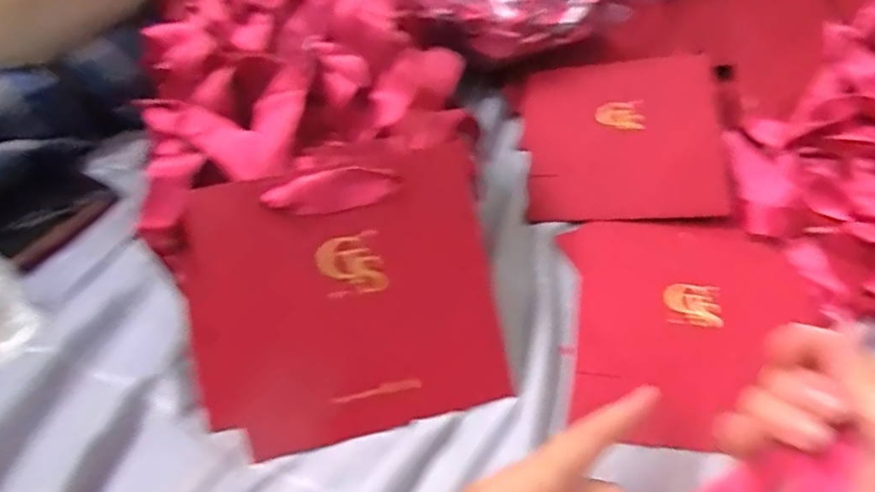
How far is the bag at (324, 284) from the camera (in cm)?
30.6
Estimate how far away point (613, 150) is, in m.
0.425
